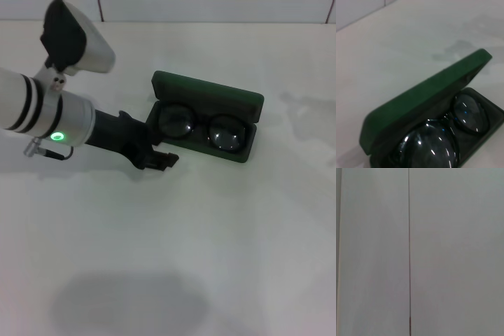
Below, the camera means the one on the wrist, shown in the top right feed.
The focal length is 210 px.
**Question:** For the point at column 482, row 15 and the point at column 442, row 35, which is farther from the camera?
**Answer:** Ranking the point at column 482, row 15 and the point at column 442, row 35 by depth, the farther comes out as the point at column 482, row 15.

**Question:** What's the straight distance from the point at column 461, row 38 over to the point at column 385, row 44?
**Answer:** Between the point at column 461, row 38 and the point at column 385, row 44, the distance is 14.7 centimetres.

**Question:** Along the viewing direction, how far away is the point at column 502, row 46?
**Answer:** Looking through the camera, the point at column 502, row 46 is about 40.7 centimetres away.

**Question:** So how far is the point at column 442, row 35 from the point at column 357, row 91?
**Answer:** The segment joining the point at column 442, row 35 and the point at column 357, row 91 has a length of 20.5 centimetres.

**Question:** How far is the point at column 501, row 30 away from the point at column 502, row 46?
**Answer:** The Euclidean distance from the point at column 501, row 30 to the point at column 502, row 46 measures 6.3 centimetres.

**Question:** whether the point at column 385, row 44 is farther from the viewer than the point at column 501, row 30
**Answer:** Nope

